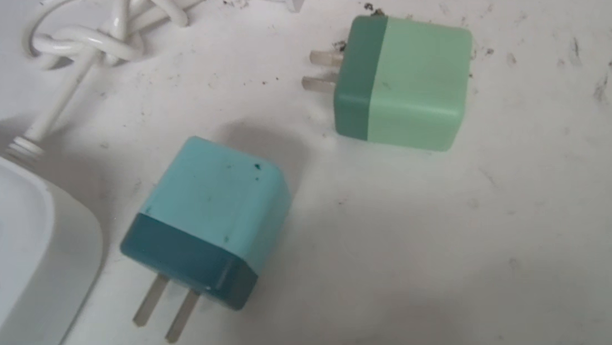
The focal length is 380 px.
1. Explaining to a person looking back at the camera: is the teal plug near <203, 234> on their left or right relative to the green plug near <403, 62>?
right
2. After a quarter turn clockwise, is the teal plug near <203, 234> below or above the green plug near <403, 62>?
above
